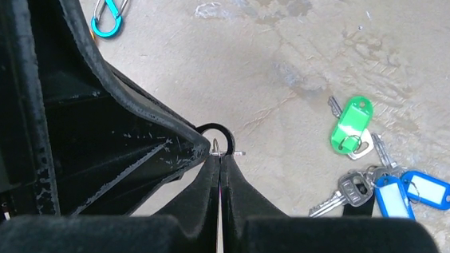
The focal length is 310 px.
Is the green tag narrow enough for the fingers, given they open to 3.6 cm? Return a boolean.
True
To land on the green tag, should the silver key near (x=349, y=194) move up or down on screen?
Up
